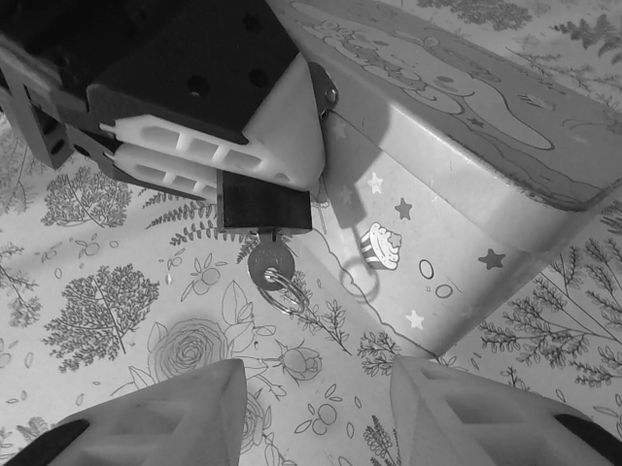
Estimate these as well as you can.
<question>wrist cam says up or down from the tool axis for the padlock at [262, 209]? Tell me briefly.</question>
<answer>Looks like up.</answer>
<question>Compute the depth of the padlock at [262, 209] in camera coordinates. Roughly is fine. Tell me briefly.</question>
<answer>0.12 m, roughly.</answer>
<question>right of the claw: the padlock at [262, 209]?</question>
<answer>No.</answer>
